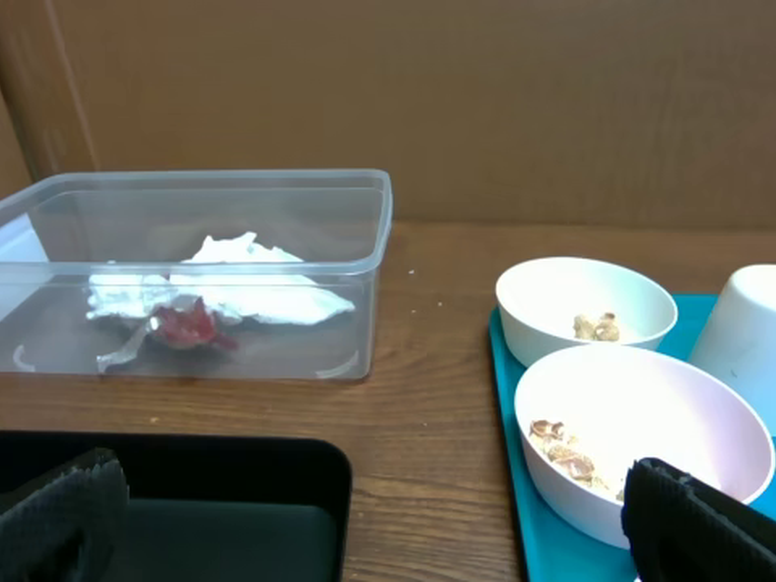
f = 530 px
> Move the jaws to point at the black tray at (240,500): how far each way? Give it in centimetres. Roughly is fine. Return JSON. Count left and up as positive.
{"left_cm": 7, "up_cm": -15}
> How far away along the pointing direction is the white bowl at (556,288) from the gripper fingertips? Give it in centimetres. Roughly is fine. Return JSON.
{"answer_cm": 31}
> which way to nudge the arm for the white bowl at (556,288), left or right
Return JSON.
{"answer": "right"}
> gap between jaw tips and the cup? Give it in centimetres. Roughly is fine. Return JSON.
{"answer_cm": 30}
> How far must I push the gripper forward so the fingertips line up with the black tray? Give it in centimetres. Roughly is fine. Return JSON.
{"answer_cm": 13}
